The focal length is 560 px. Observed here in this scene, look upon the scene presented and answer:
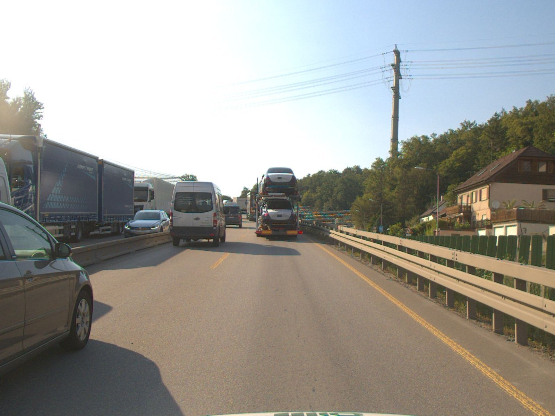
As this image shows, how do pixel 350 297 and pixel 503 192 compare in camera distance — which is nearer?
pixel 350 297

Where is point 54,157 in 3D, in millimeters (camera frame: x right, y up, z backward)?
(-8808, 1912, -22272)

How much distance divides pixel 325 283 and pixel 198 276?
297 centimetres

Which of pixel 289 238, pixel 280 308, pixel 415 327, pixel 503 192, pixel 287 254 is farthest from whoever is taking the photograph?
pixel 503 192

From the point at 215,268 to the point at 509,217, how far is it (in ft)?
136

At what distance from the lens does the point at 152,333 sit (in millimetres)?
6874

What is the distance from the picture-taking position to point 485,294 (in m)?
7.18

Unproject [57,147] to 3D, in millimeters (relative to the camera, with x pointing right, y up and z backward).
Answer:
(-8826, 2297, -22598)

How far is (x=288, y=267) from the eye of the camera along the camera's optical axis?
49.6ft

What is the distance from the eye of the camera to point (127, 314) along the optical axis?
26.9 ft

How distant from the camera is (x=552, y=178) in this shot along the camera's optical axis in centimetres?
5789

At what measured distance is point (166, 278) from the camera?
12.6 meters

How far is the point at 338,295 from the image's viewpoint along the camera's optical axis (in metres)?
10.0

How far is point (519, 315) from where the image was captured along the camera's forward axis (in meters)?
6.21

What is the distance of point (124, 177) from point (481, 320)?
94.8 ft

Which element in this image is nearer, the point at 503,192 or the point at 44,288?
the point at 44,288

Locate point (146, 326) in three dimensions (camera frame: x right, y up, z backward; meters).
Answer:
(-1.72, -1.50, -7.45)

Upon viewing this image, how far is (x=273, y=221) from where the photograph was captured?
101 feet

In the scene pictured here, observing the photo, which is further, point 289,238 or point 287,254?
point 289,238

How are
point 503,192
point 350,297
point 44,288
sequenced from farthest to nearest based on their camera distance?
point 503,192 > point 350,297 > point 44,288

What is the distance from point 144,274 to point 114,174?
64.8ft

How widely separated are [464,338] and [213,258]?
11.5 m

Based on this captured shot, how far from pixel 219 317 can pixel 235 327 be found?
87 cm
